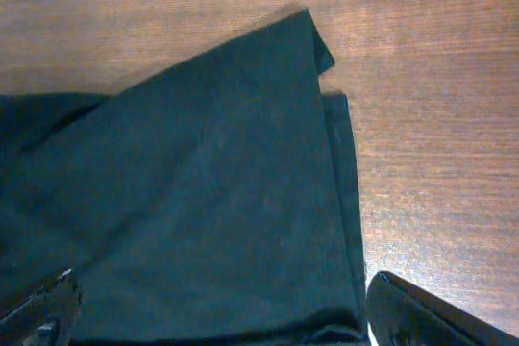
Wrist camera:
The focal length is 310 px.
Sideways, where's the fabric at [171, 186] compared to the fingertips? Round it. Use a full sentence.
Compared with the fingertips, the fabric at [171, 186] sits off to the side by 4 centimeters to the left.
How far ahead along the tool axis is the fabric at [171, 186] from the TCP? Round it. Use a full sentence.
The along-axis distance from the fingertips to the fabric at [171, 186] works out to 15 centimeters.
